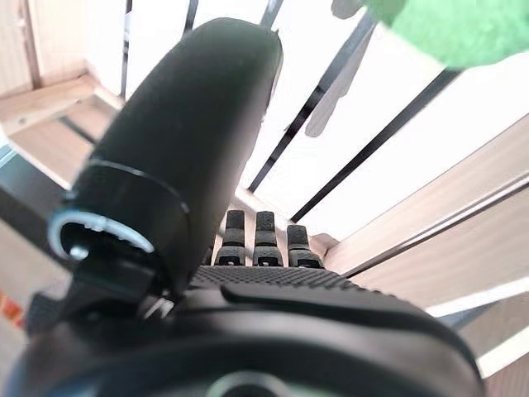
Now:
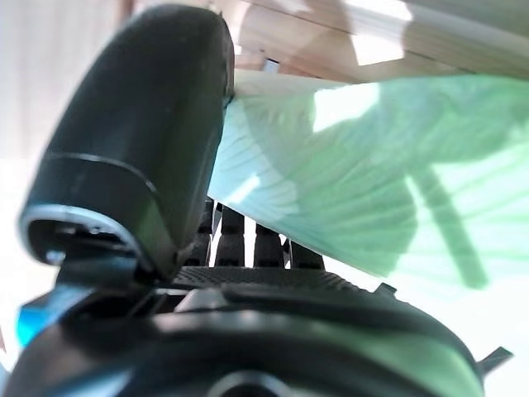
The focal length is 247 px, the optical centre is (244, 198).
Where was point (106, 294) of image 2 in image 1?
on the gripper
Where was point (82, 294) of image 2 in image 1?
moved
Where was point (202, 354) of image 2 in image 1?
on the gripper
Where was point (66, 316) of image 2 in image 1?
on the gripper
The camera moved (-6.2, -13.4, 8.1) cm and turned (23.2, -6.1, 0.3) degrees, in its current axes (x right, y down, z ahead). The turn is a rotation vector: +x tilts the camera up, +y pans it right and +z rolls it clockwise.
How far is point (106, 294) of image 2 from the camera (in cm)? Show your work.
In image 1: it moves with the camera, so can't triangulate
Depth by eye ≈ 4.9 cm
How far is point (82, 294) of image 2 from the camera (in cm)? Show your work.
In image 1: it moved, so can't triangulate
Depth by eye ≈ 4.9 cm
